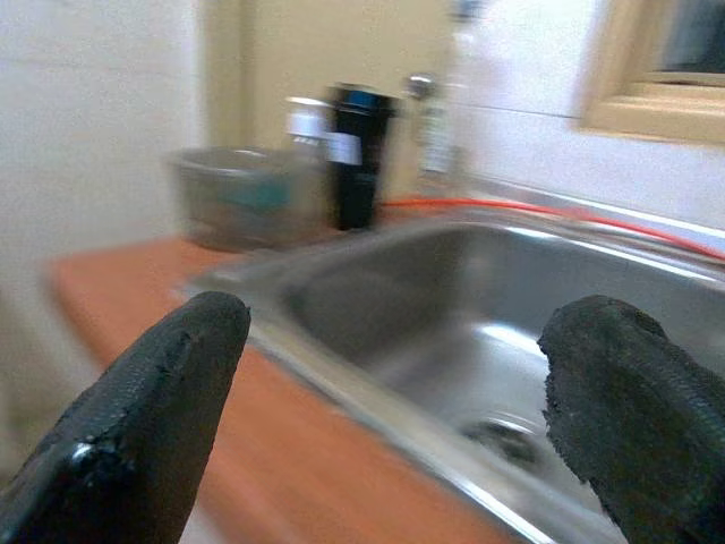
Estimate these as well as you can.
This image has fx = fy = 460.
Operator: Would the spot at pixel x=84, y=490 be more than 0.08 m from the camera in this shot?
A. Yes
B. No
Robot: B.
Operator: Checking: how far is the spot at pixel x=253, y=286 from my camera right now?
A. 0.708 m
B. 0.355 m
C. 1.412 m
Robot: B.
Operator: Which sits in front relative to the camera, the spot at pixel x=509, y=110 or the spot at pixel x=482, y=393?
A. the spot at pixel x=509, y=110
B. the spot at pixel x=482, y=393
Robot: B.
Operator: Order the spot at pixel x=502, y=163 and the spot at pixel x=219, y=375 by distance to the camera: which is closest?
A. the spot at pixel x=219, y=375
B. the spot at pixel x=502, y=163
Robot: A.
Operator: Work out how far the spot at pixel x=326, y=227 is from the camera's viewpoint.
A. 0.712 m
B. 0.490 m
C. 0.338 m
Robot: B.
